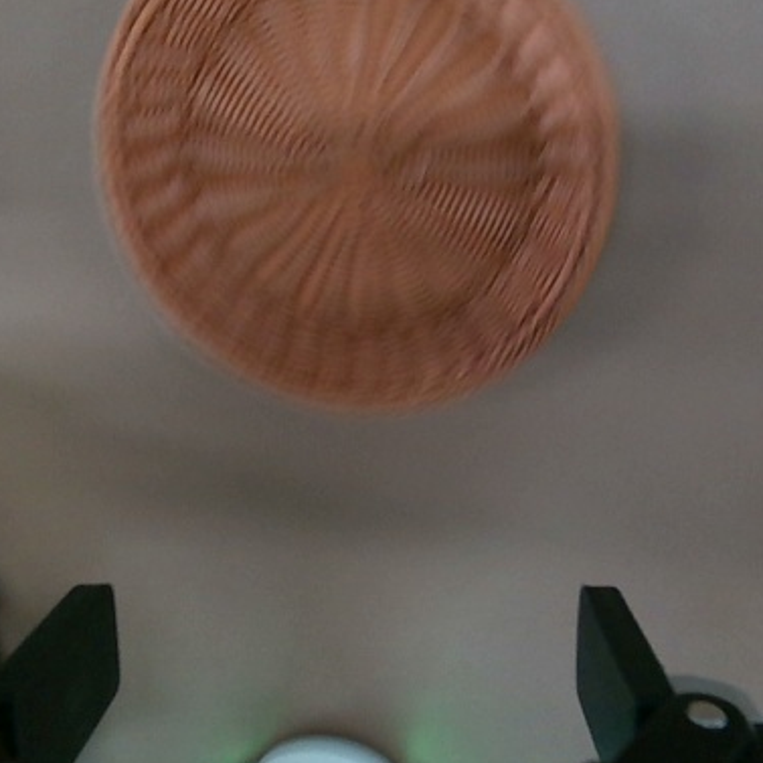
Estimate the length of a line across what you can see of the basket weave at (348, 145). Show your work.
Actual span ≈ 28.6 cm
Endpoints: (100, 145), (614, 145)
Apparent span = 614 - 100 = 514 px
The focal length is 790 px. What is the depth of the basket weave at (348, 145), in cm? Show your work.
Distance = focal length · actual span / apparent span = 790 · 28.6 / 514 = 44.0 cm
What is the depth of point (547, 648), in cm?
62.8
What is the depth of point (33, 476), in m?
0.618
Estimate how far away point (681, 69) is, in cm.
44.5
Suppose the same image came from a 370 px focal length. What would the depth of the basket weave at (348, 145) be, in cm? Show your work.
Distance = focal length · actual span / apparent span = 370 · 28.6 / 514 = 20.6 cm
